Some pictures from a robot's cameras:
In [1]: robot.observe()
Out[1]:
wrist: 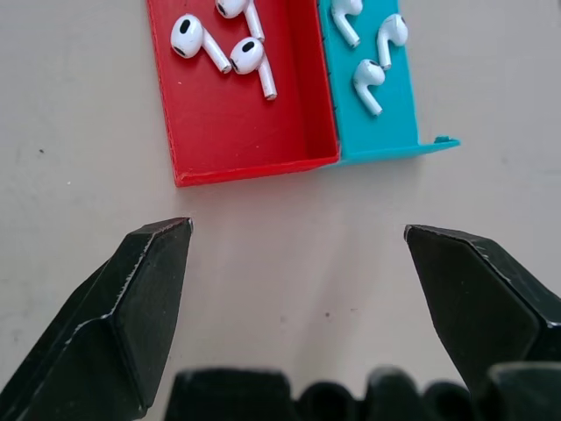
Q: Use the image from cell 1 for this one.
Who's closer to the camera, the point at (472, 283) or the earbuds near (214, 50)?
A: the point at (472, 283)
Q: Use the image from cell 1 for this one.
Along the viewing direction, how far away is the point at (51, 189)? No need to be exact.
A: around 147 millimetres
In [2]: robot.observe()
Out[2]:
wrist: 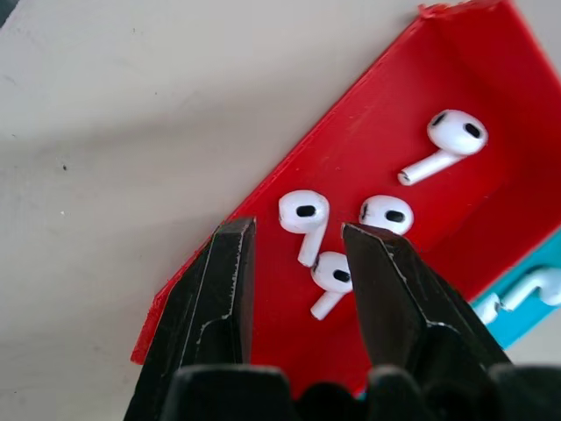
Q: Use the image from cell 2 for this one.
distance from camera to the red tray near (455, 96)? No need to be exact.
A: around 120 millimetres
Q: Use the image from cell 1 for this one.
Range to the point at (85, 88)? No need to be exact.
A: around 153 millimetres
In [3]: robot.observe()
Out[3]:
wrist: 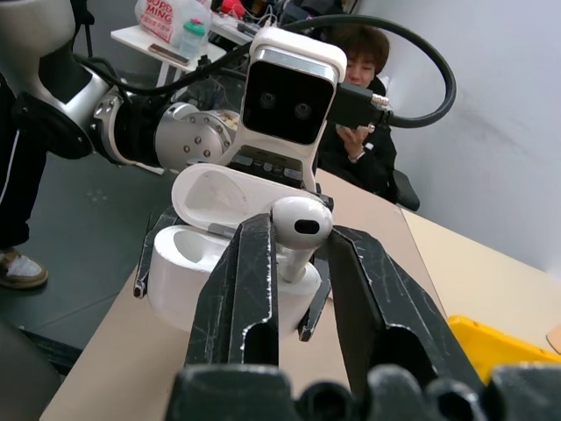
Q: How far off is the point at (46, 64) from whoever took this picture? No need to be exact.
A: around 237 millimetres
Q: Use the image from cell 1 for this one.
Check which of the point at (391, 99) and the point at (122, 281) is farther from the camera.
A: the point at (391, 99)
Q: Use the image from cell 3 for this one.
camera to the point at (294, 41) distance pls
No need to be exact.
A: around 152 millimetres
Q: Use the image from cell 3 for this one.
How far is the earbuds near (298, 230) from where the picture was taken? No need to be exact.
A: around 101 millimetres
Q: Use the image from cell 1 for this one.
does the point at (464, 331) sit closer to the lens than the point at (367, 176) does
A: yep
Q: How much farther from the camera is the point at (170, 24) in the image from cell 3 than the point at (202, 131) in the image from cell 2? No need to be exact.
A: 1284 millimetres
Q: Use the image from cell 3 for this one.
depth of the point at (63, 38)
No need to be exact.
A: around 232 millimetres
